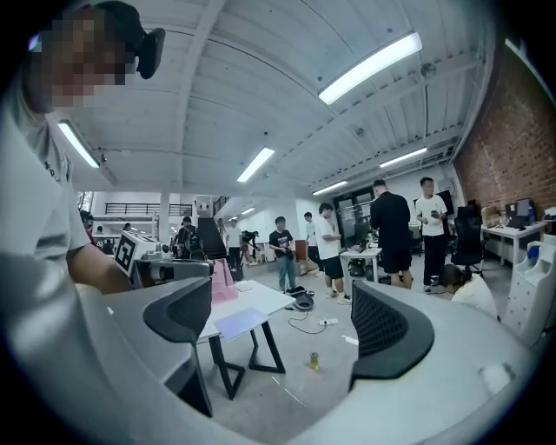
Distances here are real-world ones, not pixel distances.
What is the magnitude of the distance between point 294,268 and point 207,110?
119.03 inches

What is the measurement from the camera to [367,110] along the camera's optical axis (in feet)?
4.359

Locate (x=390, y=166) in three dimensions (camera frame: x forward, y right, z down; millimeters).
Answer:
(3173, 3403, -1575)

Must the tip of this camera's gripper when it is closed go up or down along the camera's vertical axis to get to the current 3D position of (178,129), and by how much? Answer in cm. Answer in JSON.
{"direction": "up", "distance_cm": 125.6}

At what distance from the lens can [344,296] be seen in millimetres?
1850

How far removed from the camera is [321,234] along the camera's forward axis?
6.559 feet

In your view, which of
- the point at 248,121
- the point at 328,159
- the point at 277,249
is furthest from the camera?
the point at 328,159

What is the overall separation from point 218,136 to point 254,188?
81.42 inches

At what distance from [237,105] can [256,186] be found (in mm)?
2443

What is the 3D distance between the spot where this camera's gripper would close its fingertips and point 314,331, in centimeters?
177.9

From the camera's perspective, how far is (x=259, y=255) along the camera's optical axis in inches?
192.23

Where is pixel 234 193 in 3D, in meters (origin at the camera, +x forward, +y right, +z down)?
(4.041, -1.458, -0.780)

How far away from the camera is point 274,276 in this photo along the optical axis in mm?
3740

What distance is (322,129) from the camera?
192.9cm

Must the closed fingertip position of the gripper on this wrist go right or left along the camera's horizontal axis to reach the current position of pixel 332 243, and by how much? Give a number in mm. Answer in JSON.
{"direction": "right", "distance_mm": 841}

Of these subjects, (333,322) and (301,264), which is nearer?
(333,322)

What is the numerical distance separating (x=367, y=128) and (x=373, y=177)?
281.9 cm

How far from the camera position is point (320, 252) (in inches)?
80.48

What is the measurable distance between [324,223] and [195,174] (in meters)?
3.178

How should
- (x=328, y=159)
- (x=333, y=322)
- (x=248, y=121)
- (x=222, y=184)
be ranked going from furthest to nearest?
(x=222, y=184) > (x=328, y=159) > (x=248, y=121) > (x=333, y=322)

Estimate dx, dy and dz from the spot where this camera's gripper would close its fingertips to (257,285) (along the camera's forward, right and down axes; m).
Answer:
(1.059, -0.204, 0.596)

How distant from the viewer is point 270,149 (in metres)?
1.862

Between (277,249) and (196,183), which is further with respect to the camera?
(196,183)

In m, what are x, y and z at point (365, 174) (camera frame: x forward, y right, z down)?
(3.795, 2.840, -1.442)

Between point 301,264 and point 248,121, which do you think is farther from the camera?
point 301,264

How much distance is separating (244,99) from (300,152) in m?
1.385

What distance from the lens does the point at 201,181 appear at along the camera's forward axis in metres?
3.299
